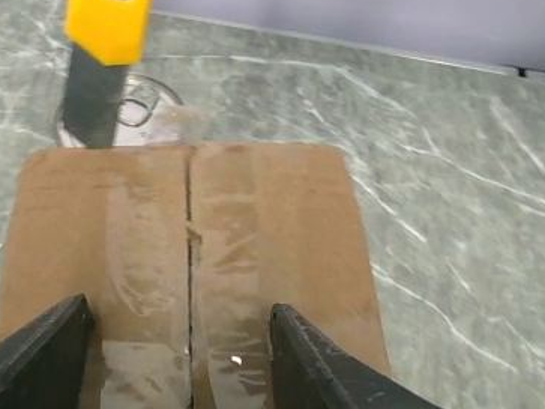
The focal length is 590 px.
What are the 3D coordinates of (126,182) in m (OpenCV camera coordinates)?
(-0.042, -0.006, 0.168)

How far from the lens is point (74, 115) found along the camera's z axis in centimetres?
17.3

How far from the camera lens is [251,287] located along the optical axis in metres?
0.154

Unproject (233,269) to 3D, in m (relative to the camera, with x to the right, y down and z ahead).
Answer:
(-0.011, 0.017, 0.156)

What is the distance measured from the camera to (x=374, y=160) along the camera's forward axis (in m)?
0.475

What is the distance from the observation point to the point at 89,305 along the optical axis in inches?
5.72

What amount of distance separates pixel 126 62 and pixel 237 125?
0.312 metres

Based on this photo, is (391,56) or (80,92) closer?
(80,92)

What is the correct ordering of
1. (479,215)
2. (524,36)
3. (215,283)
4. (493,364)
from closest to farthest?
(215,283) → (493,364) → (479,215) → (524,36)

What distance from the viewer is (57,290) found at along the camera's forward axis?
14.7cm

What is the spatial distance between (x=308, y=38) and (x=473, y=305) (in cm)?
27.7

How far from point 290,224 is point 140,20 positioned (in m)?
0.070

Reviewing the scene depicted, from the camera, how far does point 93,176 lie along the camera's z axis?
167mm

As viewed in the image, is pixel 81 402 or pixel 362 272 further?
pixel 362 272

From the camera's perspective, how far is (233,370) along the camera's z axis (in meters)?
0.140

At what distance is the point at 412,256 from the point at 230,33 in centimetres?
25.9

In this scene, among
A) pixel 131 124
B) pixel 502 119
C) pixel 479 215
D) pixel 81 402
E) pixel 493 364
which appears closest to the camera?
pixel 81 402

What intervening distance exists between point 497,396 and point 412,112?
238 mm

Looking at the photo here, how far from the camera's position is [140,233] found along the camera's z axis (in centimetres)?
15.9

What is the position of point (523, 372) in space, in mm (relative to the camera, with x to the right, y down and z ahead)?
(160, 108, 391)

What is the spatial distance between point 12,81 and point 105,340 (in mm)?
402

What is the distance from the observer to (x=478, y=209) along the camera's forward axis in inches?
18.12

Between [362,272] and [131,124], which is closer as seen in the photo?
[362,272]
